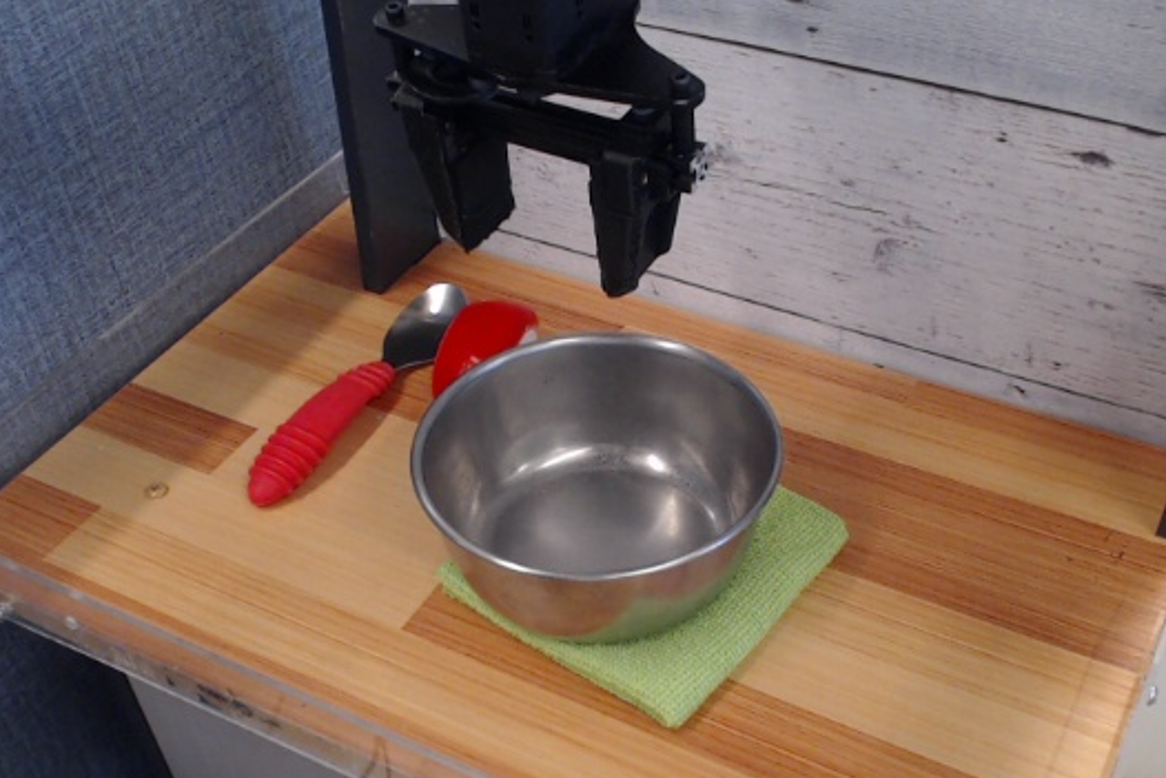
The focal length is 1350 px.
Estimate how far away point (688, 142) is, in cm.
35.3
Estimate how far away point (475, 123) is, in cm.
38.3
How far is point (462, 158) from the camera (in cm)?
39.3
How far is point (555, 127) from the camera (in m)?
0.368
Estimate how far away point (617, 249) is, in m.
0.376
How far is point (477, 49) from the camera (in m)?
0.354
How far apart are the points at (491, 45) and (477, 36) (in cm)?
0.4
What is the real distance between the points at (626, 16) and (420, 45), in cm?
5.7
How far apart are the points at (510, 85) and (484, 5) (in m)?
0.021
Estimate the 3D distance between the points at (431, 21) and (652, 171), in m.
0.078
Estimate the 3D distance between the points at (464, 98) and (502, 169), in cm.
3.5
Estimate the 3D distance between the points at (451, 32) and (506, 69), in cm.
2.8
